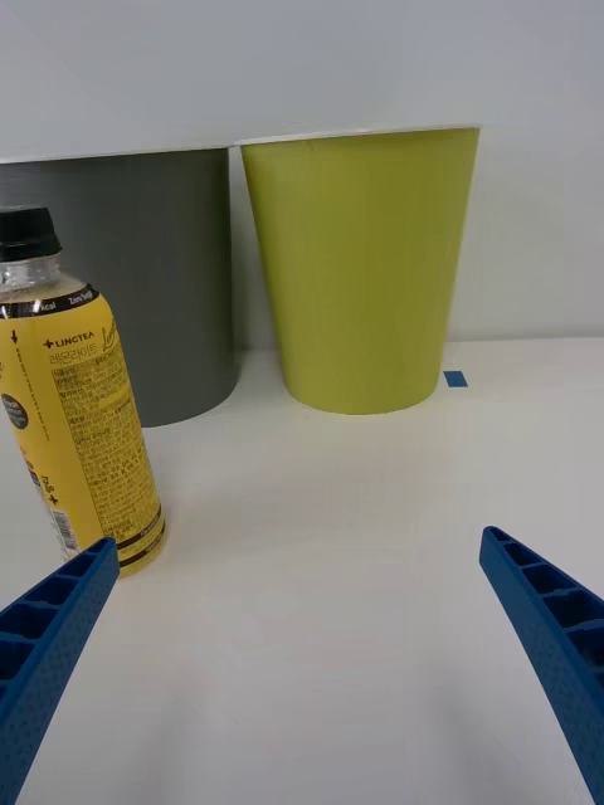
<question>For a two-finger grasp, how wide is the light green bin at pixel <359, 260>? [mm] Reply in plain English.</question>
<answer>The real width of the light green bin at pixel <359, 260> is roughly 162 mm.</answer>
<question>how far away is the yellow plastic bottle from the camera in this shot
[mm] Reply in plain English.</question>
<answer>The yellow plastic bottle has a depth from the camera of 232 mm.</answer>
<question>Estimate the camera's range to the gray bin at pixel <162, 244>. [mm] Reply in plain English.</question>
<answer>The camera sees the gray bin at pixel <162, 244> at a depth of 379 mm.</answer>
